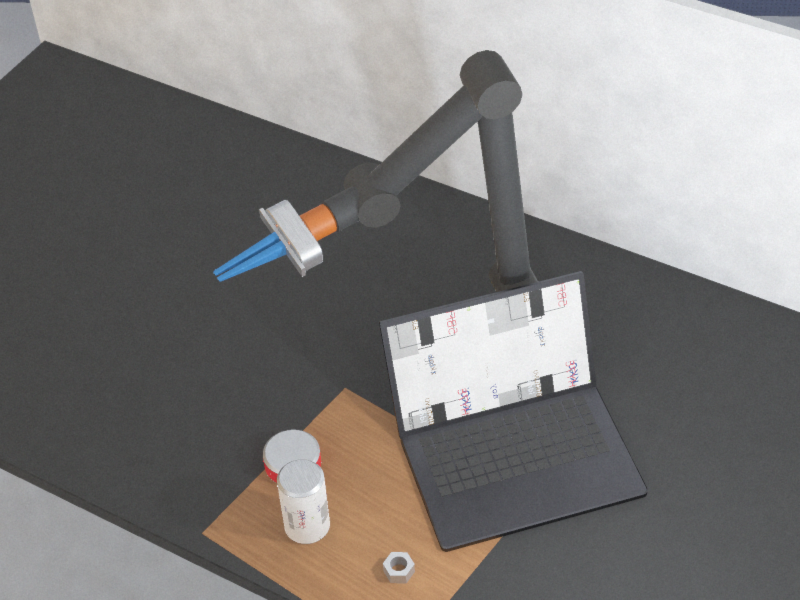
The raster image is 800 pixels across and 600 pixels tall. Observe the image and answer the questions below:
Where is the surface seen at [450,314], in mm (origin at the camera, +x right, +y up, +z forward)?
(74, -21, 2308)

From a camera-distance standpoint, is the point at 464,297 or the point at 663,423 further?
the point at 464,297

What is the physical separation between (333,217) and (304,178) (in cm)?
56.5

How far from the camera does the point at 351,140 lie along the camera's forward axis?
2.805 m

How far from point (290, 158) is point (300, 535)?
0.828m

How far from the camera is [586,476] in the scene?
230.3 centimetres

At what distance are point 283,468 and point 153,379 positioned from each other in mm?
377

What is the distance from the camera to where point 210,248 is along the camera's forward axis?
105.15 inches

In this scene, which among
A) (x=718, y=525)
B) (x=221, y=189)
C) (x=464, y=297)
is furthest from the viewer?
(x=221, y=189)

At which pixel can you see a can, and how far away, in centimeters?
(303, 501), 217.6 centimeters

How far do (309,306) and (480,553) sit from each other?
552 millimetres

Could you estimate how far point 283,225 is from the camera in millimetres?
2211

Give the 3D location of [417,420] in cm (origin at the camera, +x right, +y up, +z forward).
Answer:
(2.6, -18.1, 236.1)

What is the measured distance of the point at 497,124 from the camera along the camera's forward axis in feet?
7.010

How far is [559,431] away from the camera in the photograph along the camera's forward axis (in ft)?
7.743

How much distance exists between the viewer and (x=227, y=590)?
3.230 m

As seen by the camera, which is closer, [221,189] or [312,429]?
[312,429]

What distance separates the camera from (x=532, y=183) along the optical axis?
263.9cm
